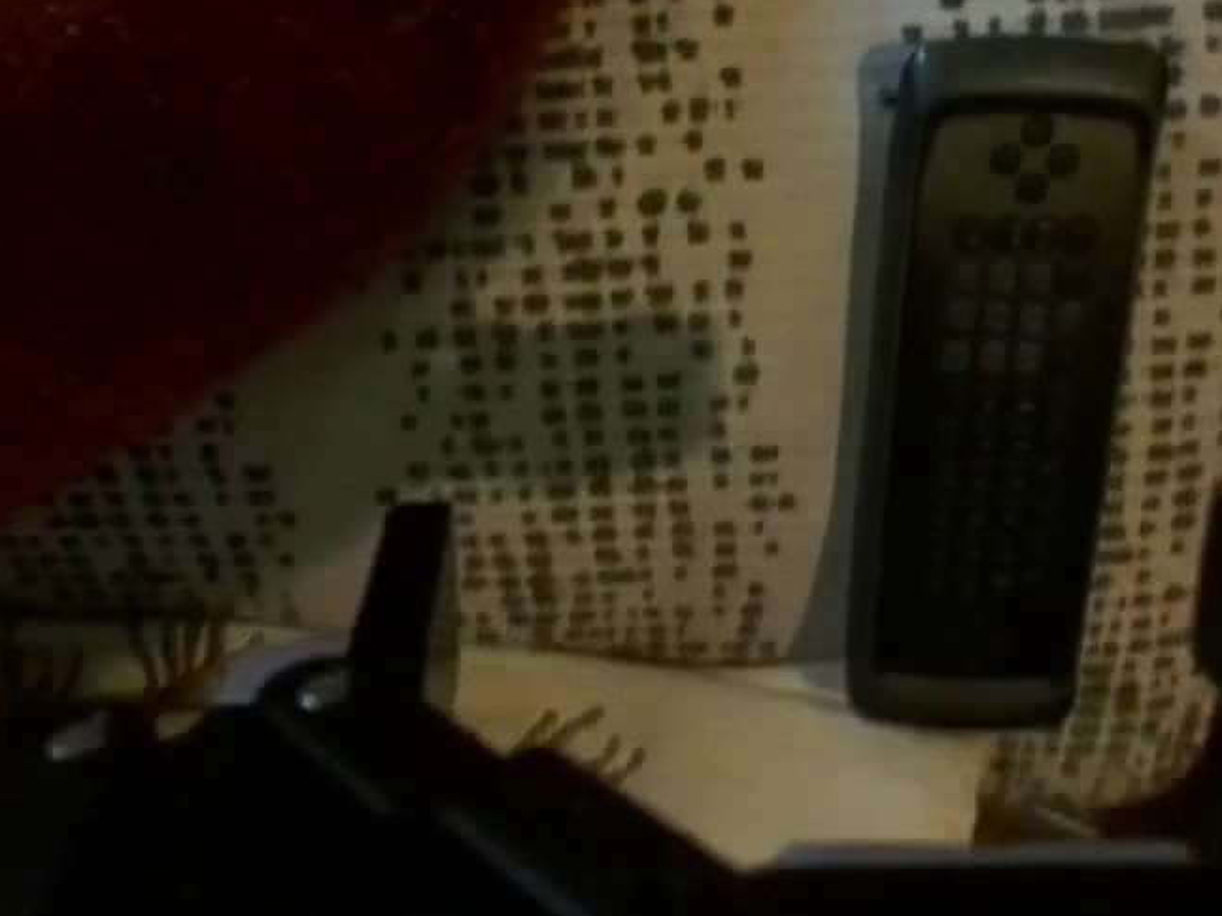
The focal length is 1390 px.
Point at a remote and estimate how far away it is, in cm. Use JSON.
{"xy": [1024, 112], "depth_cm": 28.4}
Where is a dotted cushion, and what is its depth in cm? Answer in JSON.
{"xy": [578, 373], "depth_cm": 31.8}
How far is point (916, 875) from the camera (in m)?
0.095
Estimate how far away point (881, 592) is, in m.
0.319
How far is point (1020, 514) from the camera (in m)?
0.312
